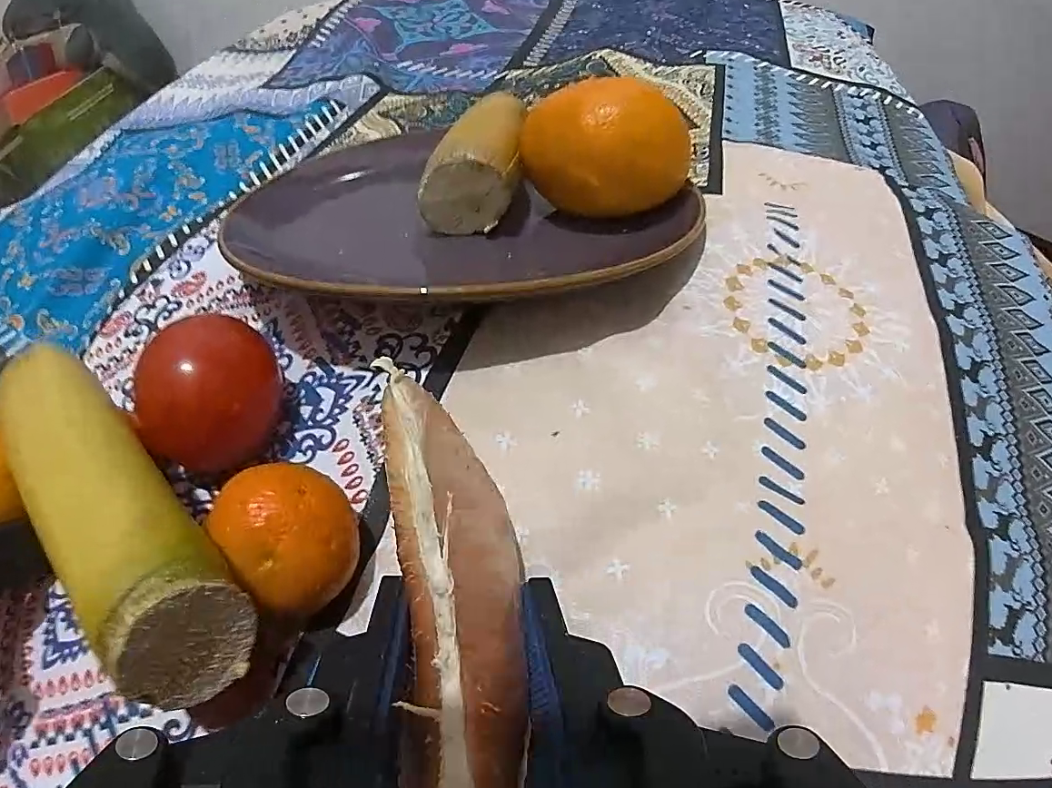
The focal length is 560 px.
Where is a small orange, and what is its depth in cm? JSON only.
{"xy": [284, 536], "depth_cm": 11.9}
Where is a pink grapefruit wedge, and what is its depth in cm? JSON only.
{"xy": [462, 586], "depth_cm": 10.1}
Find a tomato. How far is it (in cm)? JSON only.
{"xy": [208, 390], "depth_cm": 14.2}
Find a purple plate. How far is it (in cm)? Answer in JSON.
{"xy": [340, 231], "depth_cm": 21.2}
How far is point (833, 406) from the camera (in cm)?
14.1
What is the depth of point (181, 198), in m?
0.287
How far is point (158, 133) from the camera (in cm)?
35.8
